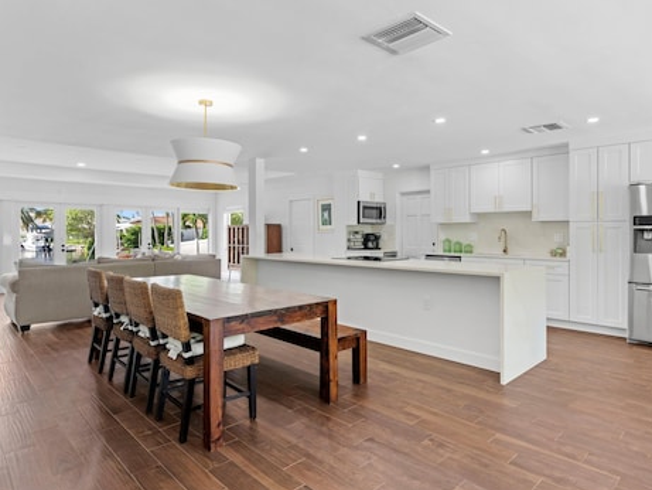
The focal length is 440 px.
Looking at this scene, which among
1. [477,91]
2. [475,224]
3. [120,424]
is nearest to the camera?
[120,424]

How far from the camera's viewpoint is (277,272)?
5.93m

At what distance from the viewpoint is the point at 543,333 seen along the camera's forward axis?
14.1 ft

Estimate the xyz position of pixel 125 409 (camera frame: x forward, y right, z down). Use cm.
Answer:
(299, -138, 112)

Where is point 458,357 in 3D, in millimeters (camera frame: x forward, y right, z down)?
(4134, 1205, 1022)

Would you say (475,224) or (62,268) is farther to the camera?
(475,224)

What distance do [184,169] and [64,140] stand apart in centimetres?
258

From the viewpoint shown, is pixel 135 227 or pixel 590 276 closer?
pixel 590 276

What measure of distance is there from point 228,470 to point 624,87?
12.7ft

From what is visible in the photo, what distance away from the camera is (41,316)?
5.30 metres

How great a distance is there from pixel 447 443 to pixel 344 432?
1.96ft

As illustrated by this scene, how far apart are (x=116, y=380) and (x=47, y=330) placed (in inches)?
96.5

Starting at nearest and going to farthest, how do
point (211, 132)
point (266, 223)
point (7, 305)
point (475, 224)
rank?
point (211, 132), point (7, 305), point (475, 224), point (266, 223)

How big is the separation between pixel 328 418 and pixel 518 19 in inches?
102

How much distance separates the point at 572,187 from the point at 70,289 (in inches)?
252

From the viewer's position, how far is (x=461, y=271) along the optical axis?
151 inches

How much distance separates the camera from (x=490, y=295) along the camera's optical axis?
3.92 meters

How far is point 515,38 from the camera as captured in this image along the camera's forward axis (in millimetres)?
2596

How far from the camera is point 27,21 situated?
7.47 feet

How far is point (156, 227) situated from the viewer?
10929 millimetres

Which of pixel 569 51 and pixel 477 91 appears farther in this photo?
pixel 477 91

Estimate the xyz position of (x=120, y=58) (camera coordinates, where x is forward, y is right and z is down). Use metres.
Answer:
(2.78, -1.34, -1.21)

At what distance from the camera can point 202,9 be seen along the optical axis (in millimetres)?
2191
